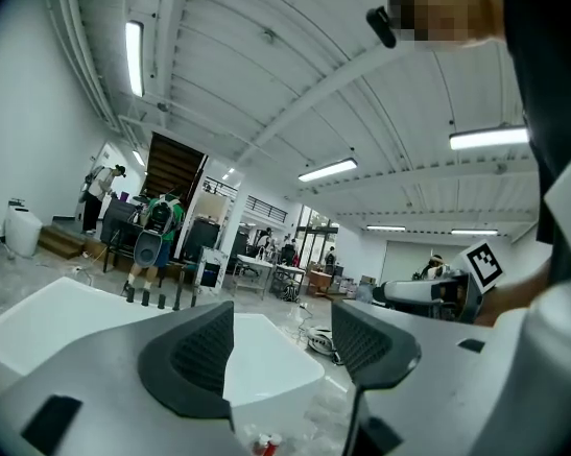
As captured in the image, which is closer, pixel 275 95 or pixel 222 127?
pixel 275 95

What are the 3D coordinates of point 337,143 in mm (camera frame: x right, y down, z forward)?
(815, -1317, 2216)

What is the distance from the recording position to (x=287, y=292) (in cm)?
359.5

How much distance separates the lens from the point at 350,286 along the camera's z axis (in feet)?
18.47

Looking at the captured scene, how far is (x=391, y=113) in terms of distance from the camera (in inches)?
54.17

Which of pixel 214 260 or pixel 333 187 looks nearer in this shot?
pixel 214 260

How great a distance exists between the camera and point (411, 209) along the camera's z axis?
11.060 feet

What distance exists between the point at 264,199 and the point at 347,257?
3.83 meters

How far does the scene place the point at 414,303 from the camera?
0.16 m

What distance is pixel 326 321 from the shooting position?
289.2 cm

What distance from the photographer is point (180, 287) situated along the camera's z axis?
85.2 cm

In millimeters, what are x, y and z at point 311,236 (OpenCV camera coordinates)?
(955, 306, 5694)

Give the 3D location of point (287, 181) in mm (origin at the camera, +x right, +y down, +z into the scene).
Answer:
(58, -1256, 4091)

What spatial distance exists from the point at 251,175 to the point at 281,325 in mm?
3147

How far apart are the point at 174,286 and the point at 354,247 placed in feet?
19.20

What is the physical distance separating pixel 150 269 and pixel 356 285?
6174 millimetres

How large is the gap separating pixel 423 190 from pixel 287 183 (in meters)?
3.17

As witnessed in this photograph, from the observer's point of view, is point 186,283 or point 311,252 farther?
point 311,252

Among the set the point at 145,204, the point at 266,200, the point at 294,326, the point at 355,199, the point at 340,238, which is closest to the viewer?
the point at 294,326

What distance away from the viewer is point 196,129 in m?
2.62

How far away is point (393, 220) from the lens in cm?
407.9

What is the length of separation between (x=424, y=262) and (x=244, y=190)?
636.1 cm

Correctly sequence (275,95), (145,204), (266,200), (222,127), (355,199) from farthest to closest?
(266,200), (355,199), (145,204), (222,127), (275,95)
